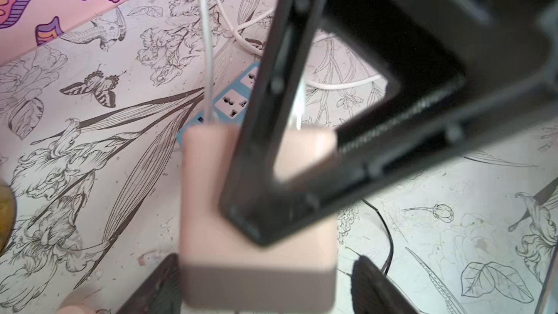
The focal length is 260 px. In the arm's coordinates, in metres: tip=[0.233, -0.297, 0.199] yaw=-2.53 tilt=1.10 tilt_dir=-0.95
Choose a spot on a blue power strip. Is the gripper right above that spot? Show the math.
Blue power strip: at (231, 103)
Where the gripper would land: (269, 269)
Gap right in the image ≈ -0.051 m
Gap up in the image ≈ 0.203 m
Image right, in the arm's axes = (cos(yaw), sin(yaw)) = (cos(-2.53), sin(-2.53)) = (-0.819, -0.574)
Image up, in the arm's axes = (-sin(yaw), cos(yaw)) = (0.574, -0.819)
Move = gap right × image right + gap up × image up = -0.051 × (-0.819, -0.574) + 0.203 × (0.574, -0.819) = (0.158, -0.137) m
Goal = tip + move = (0.233, -0.297) + (0.158, -0.137) = (0.391, -0.434) m
Distance to move = √(0.158² + (-0.137)²) = 0.209 m
Lined up (within 0.02 m)? 0.209 ≥ 0.02, so no
